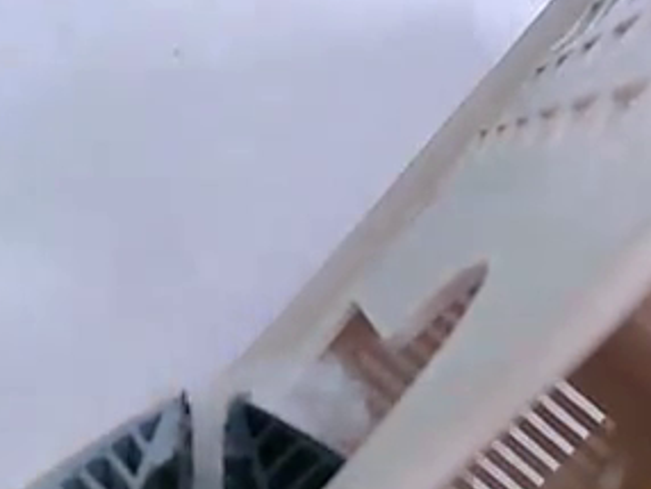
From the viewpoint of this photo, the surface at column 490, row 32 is 28.2 cm away.
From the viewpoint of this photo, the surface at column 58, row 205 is 27.6 cm away.
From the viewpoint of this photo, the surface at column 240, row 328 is 26.5 cm away.
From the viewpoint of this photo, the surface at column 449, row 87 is 27.8 cm away.
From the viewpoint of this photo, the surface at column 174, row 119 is 28.0 cm away.
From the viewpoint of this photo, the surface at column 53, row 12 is 28.9 cm away.
